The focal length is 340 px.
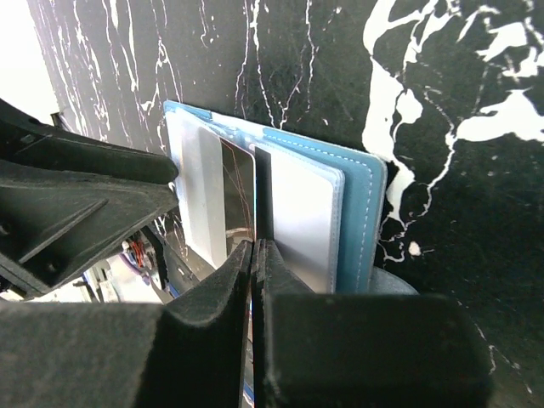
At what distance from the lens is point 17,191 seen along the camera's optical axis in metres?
0.154

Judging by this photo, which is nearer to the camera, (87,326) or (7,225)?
(87,326)

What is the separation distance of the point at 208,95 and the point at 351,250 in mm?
108

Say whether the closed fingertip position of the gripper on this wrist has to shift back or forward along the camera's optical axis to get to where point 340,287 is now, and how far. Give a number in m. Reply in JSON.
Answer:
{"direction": "back", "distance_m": 0.026}

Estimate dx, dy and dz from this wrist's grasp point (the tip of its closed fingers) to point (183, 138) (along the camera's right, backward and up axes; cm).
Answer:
(-4.3, -4.0, 5.6)

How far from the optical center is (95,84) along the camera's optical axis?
0.322 metres

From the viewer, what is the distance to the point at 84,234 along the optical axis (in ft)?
0.578

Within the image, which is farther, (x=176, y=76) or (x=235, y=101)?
(x=176, y=76)

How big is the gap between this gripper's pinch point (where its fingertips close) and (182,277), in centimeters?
19.1

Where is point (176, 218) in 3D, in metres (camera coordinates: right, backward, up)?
(-0.077, -0.268, -0.009)

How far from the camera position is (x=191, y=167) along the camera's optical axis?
0.191 metres

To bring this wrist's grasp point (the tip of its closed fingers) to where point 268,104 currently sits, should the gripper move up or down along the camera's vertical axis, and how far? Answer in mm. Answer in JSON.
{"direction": "up", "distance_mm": 59}

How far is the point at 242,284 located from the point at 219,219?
0.256 ft

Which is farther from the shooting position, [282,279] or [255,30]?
[255,30]

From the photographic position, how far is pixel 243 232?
161mm

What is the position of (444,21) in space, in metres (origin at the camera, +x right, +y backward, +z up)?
(0.040, -0.077, 0.043)

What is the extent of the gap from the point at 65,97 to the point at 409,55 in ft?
1.694

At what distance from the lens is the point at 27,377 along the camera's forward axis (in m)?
0.029

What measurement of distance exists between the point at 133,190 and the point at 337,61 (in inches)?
4.74

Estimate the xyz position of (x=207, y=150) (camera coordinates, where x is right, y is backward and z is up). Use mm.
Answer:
(-32, -167, 28)

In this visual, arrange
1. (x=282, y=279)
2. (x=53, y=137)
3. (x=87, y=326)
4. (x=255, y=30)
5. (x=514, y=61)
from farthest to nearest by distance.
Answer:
(x=53, y=137), (x=255, y=30), (x=282, y=279), (x=514, y=61), (x=87, y=326)

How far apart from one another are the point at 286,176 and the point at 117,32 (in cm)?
19.3

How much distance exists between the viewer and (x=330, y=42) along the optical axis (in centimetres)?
10.3

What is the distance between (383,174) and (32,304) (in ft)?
0.298

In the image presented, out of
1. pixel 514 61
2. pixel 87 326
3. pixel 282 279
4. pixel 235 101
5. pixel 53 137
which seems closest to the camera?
pixel 87 326

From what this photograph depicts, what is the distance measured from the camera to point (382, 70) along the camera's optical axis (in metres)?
0.093

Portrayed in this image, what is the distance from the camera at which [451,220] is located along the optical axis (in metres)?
0.092
